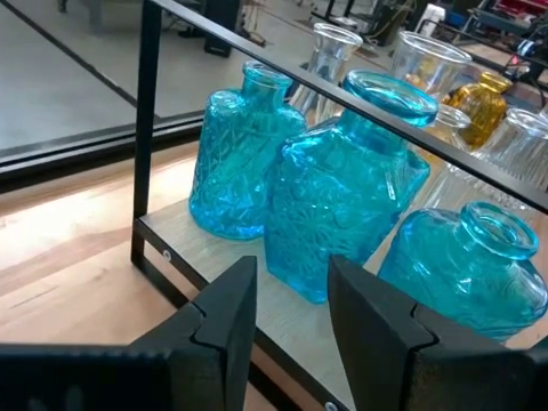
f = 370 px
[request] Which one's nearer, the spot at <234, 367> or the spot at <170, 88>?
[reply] the spot at <234, 367>
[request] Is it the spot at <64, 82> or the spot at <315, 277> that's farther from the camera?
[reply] the spot at <64, 82>
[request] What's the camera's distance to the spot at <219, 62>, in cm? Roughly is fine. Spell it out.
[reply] three hundred twenty-nine centimetres
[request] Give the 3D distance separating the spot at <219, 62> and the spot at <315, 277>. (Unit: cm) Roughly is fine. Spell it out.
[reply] three hundred thirty-nine centimetres
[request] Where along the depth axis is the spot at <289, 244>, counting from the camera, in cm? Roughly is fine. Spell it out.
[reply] twenty-one centimetres
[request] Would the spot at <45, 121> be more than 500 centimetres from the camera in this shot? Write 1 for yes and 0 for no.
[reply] 0
